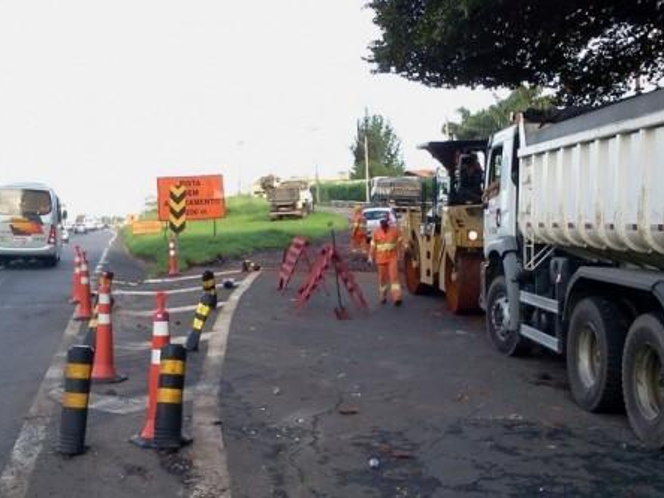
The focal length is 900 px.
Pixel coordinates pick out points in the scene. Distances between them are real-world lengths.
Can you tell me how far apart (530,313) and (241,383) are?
11.0ft

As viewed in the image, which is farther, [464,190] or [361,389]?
[464,190]

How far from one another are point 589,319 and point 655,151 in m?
1.75

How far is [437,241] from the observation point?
15.7m

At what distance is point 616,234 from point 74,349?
178 inches

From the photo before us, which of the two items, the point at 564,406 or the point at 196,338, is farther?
the point at 196,338

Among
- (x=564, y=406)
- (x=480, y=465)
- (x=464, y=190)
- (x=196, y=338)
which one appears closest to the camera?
(x=480, y=465)

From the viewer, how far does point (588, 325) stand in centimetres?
806

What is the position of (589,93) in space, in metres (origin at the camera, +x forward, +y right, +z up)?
(17.56, 5.02, 3.02)

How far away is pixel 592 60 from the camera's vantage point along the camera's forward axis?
652 inches

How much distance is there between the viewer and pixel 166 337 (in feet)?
22.9

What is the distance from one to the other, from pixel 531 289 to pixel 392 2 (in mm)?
6542

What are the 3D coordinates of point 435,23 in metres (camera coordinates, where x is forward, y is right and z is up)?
(13.67, 1.57, 3.42)

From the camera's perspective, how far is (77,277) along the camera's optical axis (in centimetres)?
1632

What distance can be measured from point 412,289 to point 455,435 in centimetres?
1116

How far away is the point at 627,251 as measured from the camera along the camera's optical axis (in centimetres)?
768

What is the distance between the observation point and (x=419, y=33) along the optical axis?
1430cm

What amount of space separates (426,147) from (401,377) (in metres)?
5.58

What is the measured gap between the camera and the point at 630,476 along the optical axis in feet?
19.7

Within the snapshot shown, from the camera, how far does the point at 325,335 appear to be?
12.5m

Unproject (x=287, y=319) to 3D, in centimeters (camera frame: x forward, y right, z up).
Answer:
(1416, -70, -111)

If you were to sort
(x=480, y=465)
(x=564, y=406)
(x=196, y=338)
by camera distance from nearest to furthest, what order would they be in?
(x=480, y=465) → (x=564, y=406) → (x=196, y=338)
